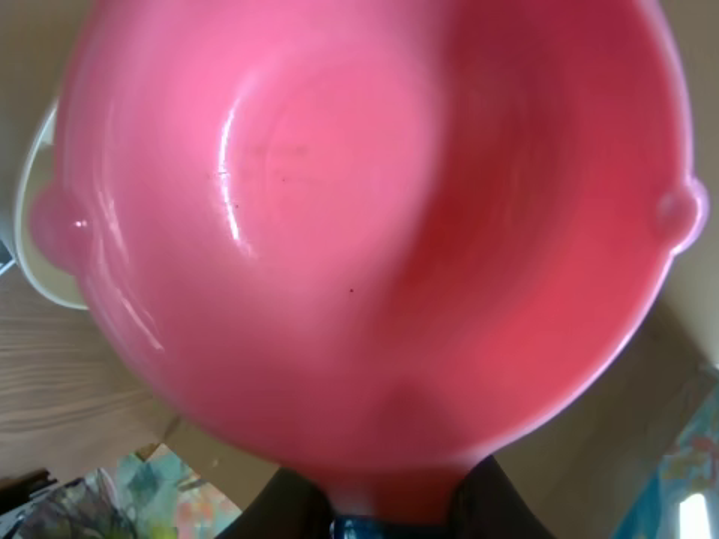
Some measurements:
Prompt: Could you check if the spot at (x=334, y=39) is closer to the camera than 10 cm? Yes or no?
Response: Yes

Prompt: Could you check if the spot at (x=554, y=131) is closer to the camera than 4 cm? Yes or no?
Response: No

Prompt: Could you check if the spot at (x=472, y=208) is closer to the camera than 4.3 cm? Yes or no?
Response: No

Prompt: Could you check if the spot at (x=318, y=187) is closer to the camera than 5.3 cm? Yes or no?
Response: No

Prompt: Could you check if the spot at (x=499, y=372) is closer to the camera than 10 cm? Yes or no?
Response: Yes

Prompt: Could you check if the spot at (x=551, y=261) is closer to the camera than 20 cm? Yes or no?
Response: Yes

